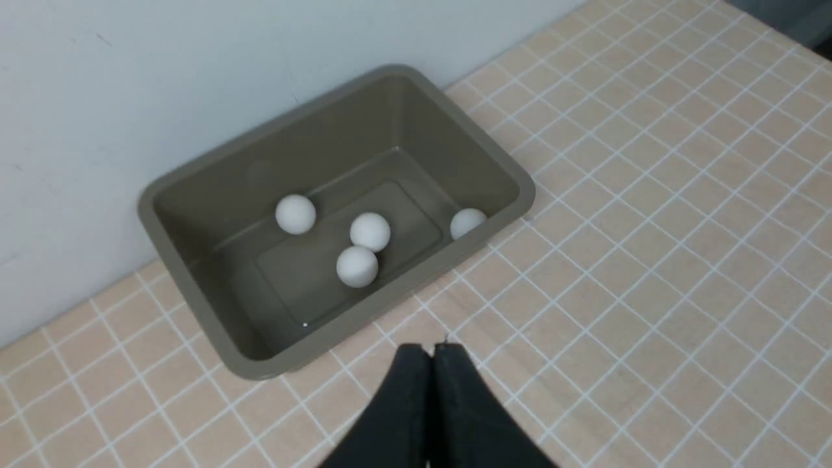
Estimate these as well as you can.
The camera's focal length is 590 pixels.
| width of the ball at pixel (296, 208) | 40 mm. |
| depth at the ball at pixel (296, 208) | 584 mm. |
